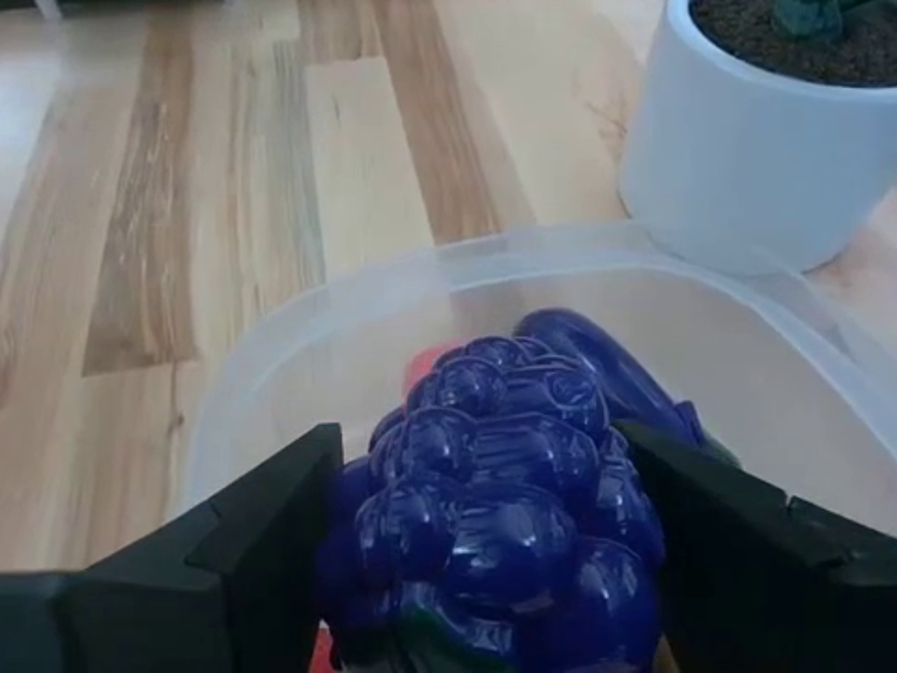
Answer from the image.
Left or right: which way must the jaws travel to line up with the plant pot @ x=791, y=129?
Relative to the gripper, the plant pot @ x=791, y=129 is on the right.
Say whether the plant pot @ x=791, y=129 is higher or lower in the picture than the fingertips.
The plant pot @ x=791, y=129 is higher in the picture.
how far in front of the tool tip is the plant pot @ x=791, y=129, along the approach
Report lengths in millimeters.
Along the gripper's pointing direction, the plant pot @ x=791, y=129 lies ahead of the fingertips by 96 mm.
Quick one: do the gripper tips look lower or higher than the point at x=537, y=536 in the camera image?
The gripper tips are higher in the camera image.
